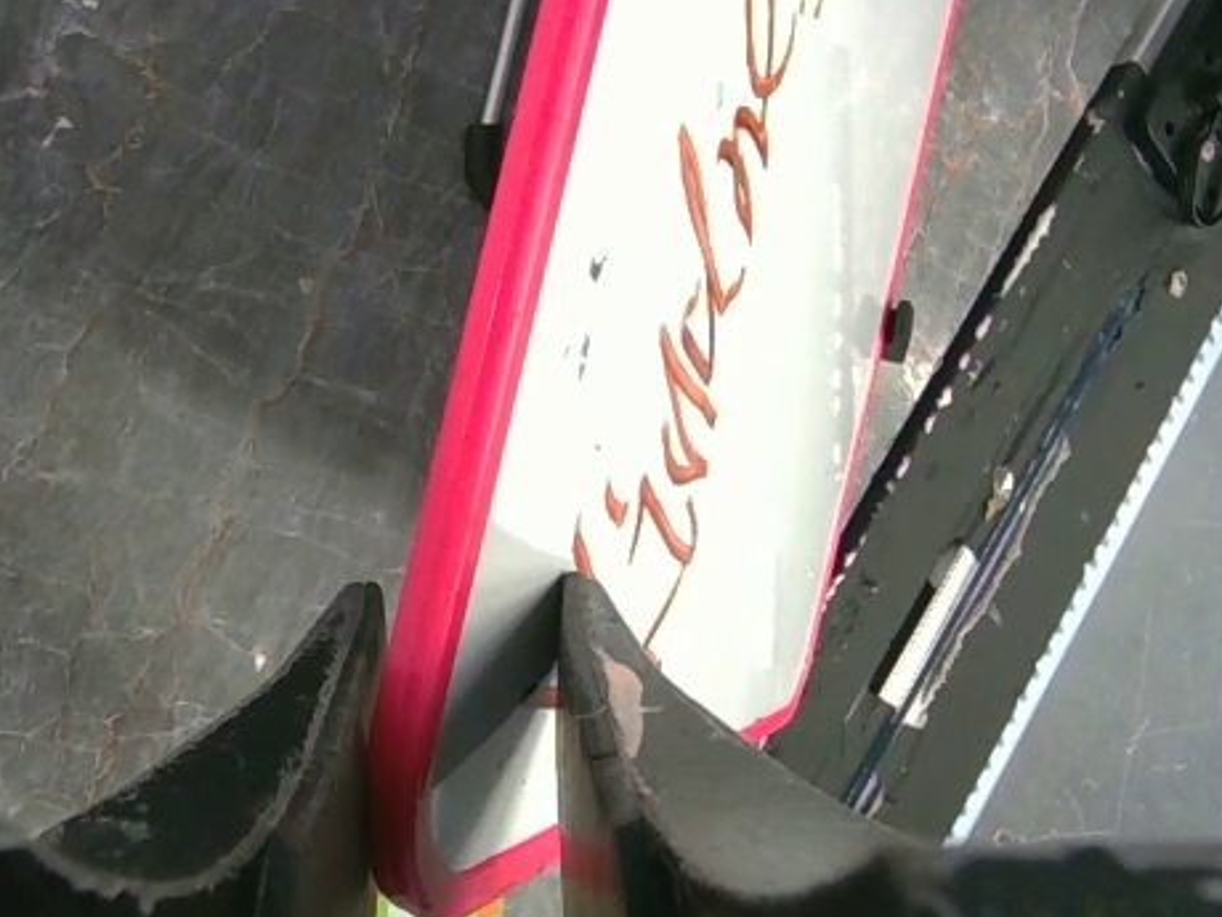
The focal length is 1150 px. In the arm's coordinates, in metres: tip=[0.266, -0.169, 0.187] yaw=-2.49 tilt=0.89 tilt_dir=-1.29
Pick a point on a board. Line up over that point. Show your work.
Board: pixel (665, 378)
Where the gripper would land: (467, 606)
Offset right in the image ~ 0.034 m
Offset up in the image ~ 0.030 m
Image right, in the arm's axes = (cos(yaw), sin(yaw)) = (cos(-2.49), sin(-2.49)) = (-0.795, -0.606)
Image up, in the arm's axes = (-sin(yaw), cos(yaw)) = (0.606, -0.795)
Move = offset right * image right + offset up * image up = 0.034 * (-0.795, -0.606) + 0.030 * (0.606, -0.795) = (-0.009, -0.044) m
Target = tip + move = (0.266, -0.169) + (-0.009, -0.044) = (0.257, -0.213) m
Length of the move = sqrt((-0.009)**2 + (-0.044)**2) = 0.045 m
Already lined up (within 0.02 m)? 0.045 >= 0.02, so no
